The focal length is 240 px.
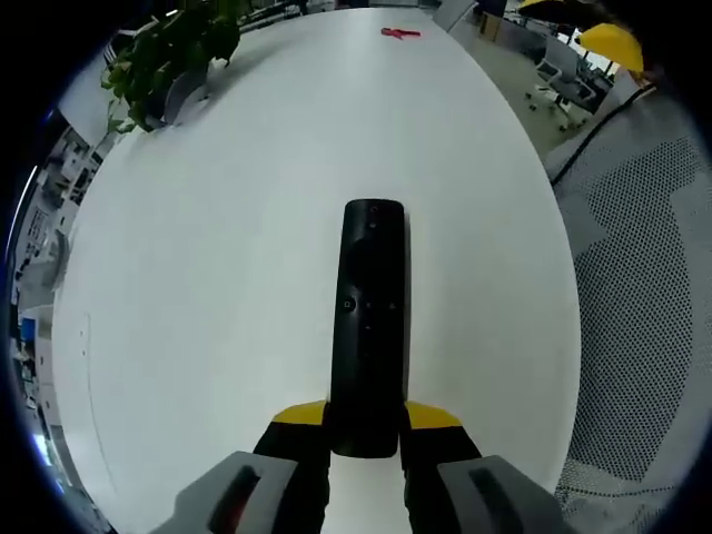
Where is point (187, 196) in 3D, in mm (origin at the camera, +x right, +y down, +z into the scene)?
(-186, -92, 176)

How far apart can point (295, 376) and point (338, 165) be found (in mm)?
158

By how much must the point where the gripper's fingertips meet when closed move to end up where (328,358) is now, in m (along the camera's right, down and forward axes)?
(-0.021, -0.007, 0.009)

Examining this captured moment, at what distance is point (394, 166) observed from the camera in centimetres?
16.6

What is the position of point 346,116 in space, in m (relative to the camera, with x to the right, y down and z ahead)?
(-0.022, -0.167, 0.188)

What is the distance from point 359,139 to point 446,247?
0.122m

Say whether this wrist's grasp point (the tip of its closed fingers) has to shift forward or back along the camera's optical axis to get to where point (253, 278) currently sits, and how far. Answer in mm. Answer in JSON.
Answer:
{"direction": "forward", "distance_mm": 24}

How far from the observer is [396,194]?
159 mm

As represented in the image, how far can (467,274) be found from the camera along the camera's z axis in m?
0.142

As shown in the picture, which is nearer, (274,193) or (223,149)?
(274,193)

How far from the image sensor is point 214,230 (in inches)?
6.35

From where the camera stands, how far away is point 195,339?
13.9cm

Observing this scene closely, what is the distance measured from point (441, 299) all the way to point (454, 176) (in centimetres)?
10.0

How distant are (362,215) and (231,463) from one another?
13.3 centimetres

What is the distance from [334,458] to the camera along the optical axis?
0.116 metres

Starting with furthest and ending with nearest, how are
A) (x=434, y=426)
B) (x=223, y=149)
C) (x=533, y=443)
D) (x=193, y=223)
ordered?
(x=223, y=149), (x=193, y=223), (x=533, y=443), (x=434, y=426)

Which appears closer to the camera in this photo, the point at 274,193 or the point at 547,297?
the point at 547,297

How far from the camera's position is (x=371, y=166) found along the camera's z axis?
6.59 inches

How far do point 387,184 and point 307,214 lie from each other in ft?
0.205

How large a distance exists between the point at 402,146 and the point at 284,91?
0.198 meters

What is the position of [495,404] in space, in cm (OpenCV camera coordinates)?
(8.0, 7.5, 12.0)

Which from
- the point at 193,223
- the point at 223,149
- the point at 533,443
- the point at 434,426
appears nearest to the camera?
the point at 434,426

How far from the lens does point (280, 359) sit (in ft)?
0.440

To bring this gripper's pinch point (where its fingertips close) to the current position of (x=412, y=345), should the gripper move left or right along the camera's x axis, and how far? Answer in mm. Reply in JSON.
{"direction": "right", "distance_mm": 28}

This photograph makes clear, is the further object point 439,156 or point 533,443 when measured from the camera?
point 439,156

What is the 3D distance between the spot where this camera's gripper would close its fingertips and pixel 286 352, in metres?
0.050

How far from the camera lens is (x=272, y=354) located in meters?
0.135
